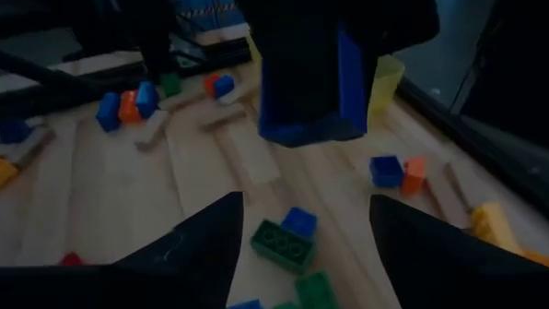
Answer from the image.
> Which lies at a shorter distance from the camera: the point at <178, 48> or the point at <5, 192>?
the point at <5, 192>
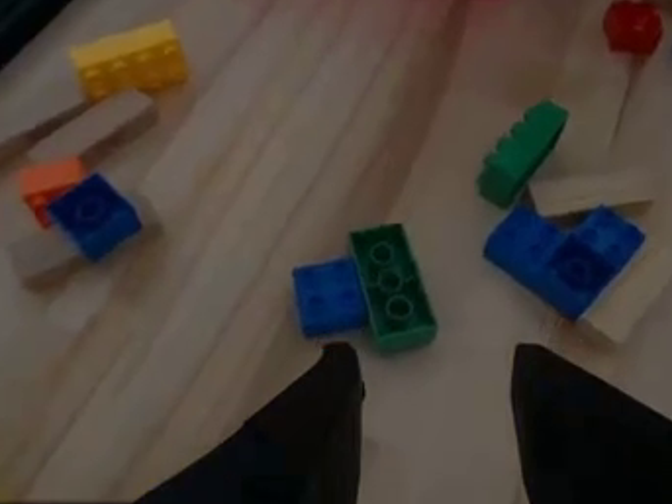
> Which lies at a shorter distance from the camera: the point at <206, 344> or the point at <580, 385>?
the point at <580, 385>
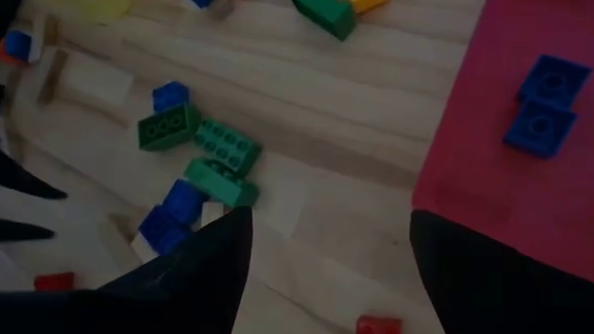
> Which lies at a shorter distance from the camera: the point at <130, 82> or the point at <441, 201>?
the point at <441, 201>
